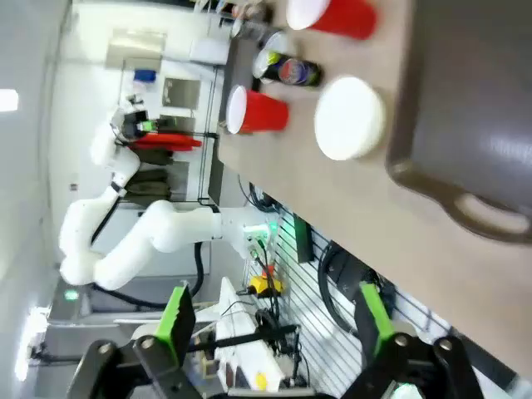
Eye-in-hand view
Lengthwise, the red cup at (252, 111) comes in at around 5 inches.
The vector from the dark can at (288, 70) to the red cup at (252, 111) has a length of 5 inches.
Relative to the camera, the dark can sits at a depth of 18 inches.
